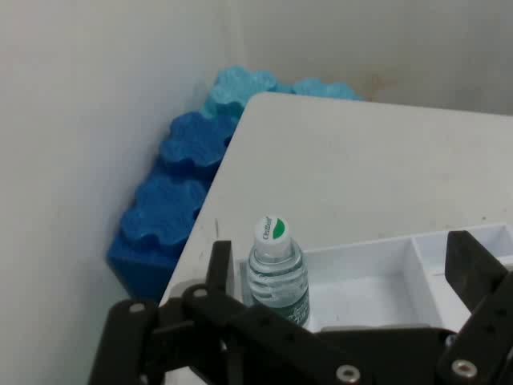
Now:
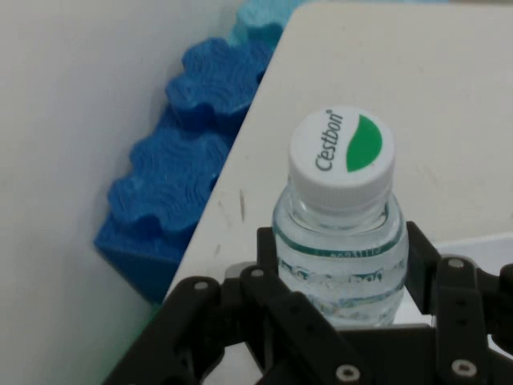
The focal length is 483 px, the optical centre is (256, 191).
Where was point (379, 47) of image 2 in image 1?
[305, 128]
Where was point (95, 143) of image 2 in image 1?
[112, 184]
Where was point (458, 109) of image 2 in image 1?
[351, 171]
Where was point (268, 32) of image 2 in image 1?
[231, 108]
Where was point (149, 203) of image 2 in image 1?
[150, 226]
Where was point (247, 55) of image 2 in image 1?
[217, 125]
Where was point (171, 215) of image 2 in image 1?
[167, 234]
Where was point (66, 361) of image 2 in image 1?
[82, 339]
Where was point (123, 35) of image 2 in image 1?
[133, 111]
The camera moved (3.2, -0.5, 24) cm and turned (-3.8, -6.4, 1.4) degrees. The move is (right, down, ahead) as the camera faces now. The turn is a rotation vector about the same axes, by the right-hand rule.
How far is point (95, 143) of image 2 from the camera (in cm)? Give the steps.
In image 1: (112, 184)
Lens distortion: small
Without the rotation = (112, 184) rotated by (3.8, 6.4, -1.4) degrees = (168, 155)
Shift in x = 168 − 95 = 73 px
Pixels from centre = 168 − 256 = -88 px
Depth = (focal length × move right − pixels from centre × move ahead) / shift = (483 × 3.2 − (-88) × 24) / 73 = (1545.6 − (-2112)) / 73 = 3657.6 / 73 = 50.1 cm
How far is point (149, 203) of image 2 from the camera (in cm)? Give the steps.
In image 1: (150, 226)
Lens distortion: small
Without the rotation = (150, 226) rotated by (3.8, 6.4, -1.4) degrees = (206, 195)
Shift in x = 206 − 149 = 57 px
Pixels from centre = 206 − 256 = -50 px
Depth = (focal length × move right − pixels from centre × move ahead) / shift = (483 × 3.2 − (-50) × 24) / 57 = (1545.6 − (-1200)) / 57 = 2745.6 / 57 = 48.2 cm
